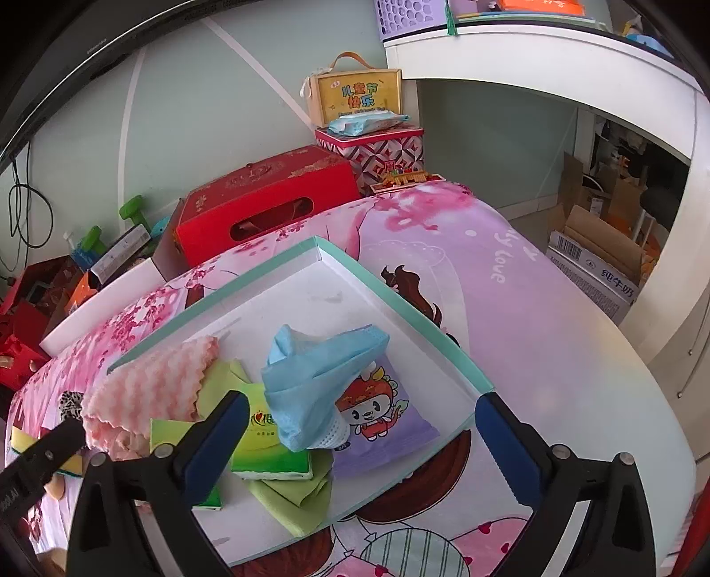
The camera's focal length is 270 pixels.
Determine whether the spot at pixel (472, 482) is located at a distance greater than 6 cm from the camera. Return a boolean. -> true
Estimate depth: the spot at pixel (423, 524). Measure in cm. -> 12.0 cm
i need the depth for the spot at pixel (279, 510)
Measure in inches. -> 4.7 in
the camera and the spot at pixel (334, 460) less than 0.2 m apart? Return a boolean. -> true
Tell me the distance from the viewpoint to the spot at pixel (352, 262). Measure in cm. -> 24.3 cm
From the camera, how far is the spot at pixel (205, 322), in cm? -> 25.4 cm
